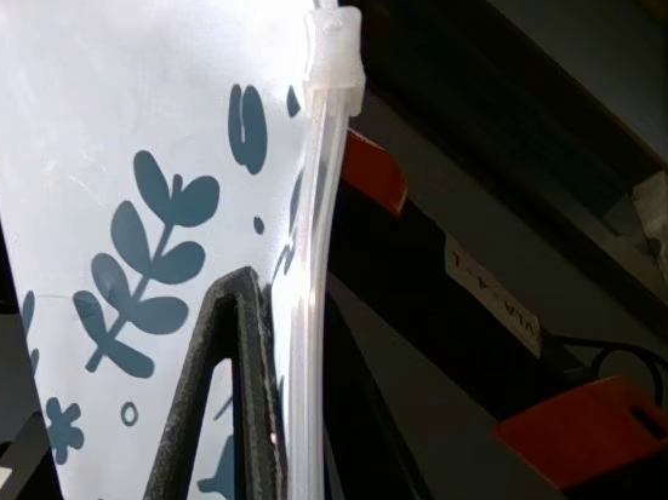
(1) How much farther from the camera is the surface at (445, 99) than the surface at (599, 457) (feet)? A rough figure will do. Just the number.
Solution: 4
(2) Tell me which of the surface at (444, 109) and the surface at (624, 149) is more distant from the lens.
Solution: surface at (624, 149)
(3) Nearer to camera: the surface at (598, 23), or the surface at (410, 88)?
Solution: surface at (410, 88)
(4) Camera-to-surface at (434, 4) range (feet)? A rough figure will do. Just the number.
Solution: 7
